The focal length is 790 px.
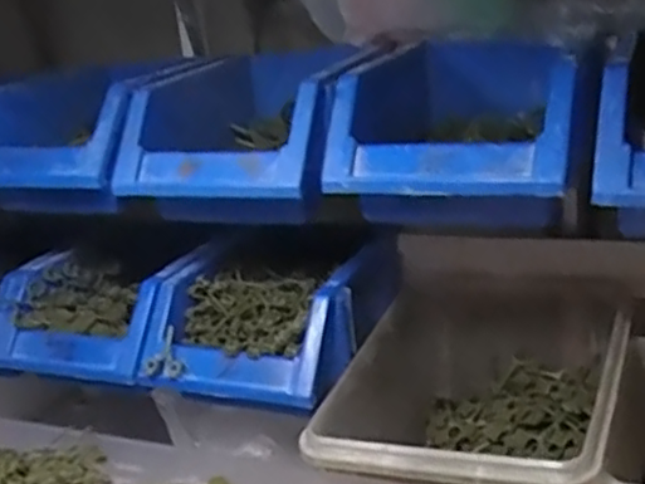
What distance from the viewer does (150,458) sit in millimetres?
491

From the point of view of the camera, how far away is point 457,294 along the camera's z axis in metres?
0.57

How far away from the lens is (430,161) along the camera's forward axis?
38.8cm

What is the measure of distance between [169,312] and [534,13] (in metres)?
0.30

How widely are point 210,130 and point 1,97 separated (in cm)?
15.0

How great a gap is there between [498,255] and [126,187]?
26.6 cm

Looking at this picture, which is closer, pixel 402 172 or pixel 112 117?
pixel 402 172

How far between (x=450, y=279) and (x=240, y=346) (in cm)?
17.1

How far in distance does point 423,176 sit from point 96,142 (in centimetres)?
20.6

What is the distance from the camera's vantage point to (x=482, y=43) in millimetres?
507

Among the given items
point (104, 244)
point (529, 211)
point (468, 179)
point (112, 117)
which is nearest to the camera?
point (468, 179)

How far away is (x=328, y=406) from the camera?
1.507 feet

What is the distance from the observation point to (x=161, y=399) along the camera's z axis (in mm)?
584

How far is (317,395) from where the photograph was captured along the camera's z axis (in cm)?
46.3

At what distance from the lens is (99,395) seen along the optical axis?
82.1 cm

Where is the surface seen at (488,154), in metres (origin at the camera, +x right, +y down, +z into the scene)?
(0.079, -0.042, 0.375)

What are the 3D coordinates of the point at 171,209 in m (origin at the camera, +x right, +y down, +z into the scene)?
(-0.089, -0.019, 0.462)

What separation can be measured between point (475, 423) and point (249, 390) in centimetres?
17.8

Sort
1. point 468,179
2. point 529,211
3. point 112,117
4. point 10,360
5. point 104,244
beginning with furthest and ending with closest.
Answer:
1. point 104,244
2. point 10,360
3. point 112,117
4. point 529,211
5. point 468,179

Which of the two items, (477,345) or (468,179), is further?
(477,345)

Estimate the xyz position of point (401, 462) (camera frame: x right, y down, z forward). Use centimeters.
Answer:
(4.1, 11.4, 40.9)

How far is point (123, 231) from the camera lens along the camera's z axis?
24.62 inches

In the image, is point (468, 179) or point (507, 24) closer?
point (468, 179)
